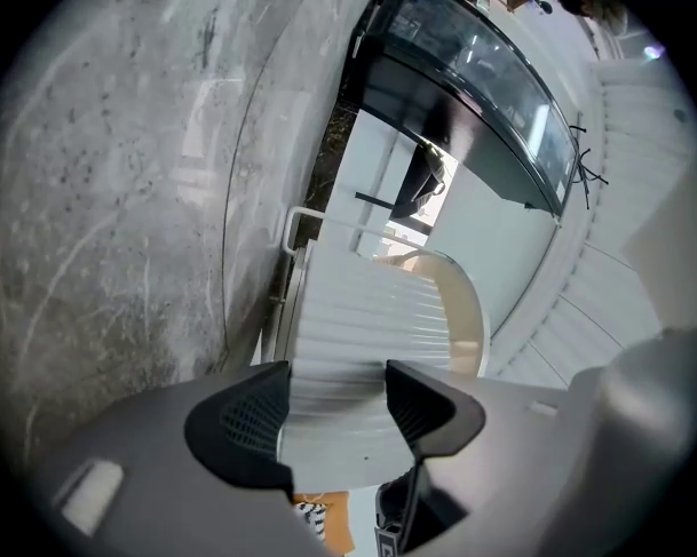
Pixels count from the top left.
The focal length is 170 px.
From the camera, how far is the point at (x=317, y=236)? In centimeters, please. About 80.0 cm.
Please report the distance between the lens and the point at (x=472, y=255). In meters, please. 1.223 m or so.
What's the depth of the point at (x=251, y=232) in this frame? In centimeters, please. It's roughly 16.5 cm from the lens.
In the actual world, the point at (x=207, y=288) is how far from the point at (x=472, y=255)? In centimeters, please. That's roughly 157.7 cm.
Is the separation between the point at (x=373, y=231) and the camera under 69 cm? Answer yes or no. yes
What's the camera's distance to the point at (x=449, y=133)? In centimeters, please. I'd say 50.3 cm.
